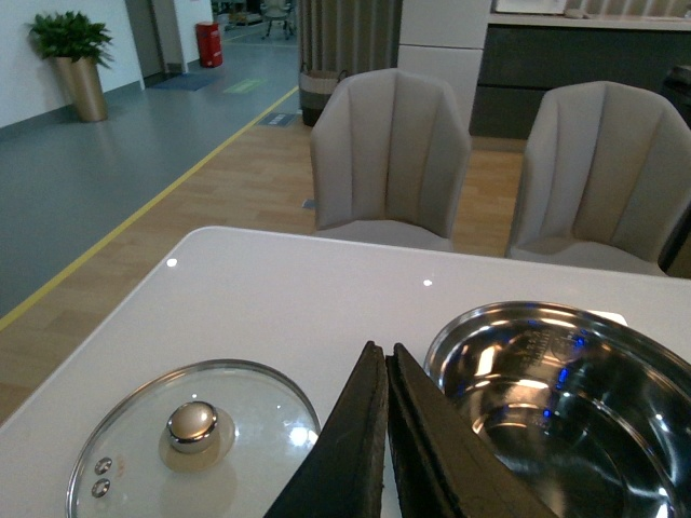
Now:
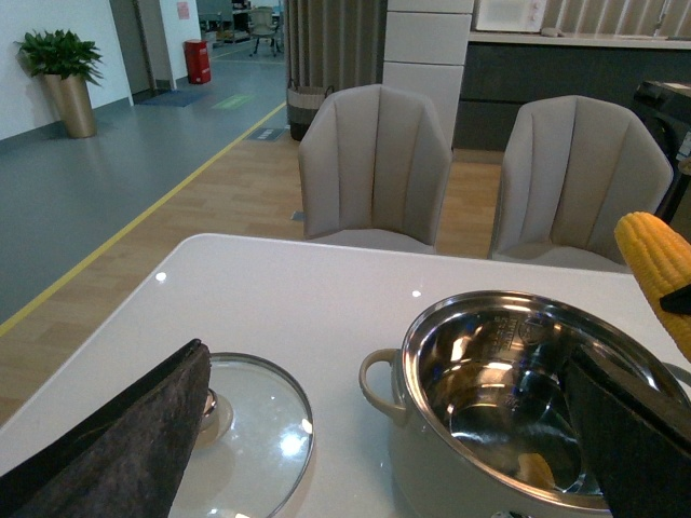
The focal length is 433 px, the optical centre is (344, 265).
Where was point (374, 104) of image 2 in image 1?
[389, 89]
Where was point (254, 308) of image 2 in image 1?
[261, 308]
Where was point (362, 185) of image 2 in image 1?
[376, 174]
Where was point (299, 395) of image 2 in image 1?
[307, 408]
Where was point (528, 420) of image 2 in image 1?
[563, 447]
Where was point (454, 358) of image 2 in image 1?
[478, 373]
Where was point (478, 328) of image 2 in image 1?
[509, 342]
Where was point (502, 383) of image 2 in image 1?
[533, 404]
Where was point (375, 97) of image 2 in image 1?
[390, 82]
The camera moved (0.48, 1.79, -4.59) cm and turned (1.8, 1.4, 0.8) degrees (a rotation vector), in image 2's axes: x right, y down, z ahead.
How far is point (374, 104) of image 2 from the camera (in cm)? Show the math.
Match in image 1: (389, 89)
Lens distortion: small
Corrected for the turn = (389, 89) rotated by (-1.8, -1.4, -0.8) degrees = (376, 104)
Parallax in x = 376 - 374 = 2 px, too small to triangulate
Depth by eye ~ 140.5 cm
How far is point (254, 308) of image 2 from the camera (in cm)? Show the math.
Match in image 1: (261, 308)
Lens distortion: small
Corrected for the turn = (261, 308) rotated by (-1.8, -1.4, -0.8) degrees = (250, 323)
Parallax in y = 323 - 308 = 15 px
Pixels from centre = 323 - 265 = 58 px
Depth = (focal length * move down - pixels from centre * move ahead) / parallax = (433 * 1.79 - 58 * (-4.59)) / 15 = (775.07 - (-266.22)) / 15 = 1041.29 / 15 = 69.4 cm
